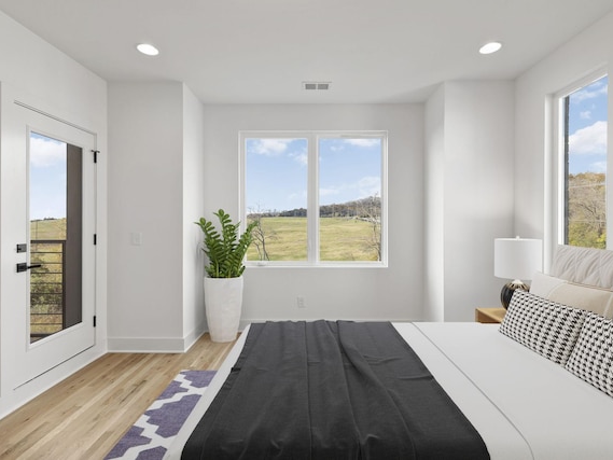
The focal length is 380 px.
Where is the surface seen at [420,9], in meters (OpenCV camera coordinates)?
(0.74, -1.43, 2.48)

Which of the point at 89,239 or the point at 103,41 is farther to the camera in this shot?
the point at 89,239

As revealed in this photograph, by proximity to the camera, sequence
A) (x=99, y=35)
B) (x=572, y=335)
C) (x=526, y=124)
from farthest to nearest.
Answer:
(x=526, y=124), (x=99, y=35), (x=572, y=335)

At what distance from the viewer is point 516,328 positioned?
2.21 m

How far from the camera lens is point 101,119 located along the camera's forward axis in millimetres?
3674

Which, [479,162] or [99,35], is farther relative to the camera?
[479,162]

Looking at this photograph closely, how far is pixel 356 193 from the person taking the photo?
15.1ft

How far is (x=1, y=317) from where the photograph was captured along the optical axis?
2.52 meters

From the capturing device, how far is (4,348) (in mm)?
2542

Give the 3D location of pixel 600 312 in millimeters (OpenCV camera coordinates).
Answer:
(1465, 414, 1902)

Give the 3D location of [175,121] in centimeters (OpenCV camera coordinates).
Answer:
(-128, -106, 375)

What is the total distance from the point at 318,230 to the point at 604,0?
10.3 ft

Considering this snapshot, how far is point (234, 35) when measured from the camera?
111 inches

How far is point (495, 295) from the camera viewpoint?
3.78m

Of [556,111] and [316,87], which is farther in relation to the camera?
[316,87]

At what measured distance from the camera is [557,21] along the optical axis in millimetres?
2653

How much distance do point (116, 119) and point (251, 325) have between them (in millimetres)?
2574

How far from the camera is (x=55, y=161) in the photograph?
308 centimetres

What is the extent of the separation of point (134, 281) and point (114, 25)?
88.9 inches

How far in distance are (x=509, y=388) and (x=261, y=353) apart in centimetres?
116

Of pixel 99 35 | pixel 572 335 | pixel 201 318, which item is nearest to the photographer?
pixel 572 335

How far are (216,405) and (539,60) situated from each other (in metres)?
3.68

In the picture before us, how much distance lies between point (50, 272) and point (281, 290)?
2.30 meters
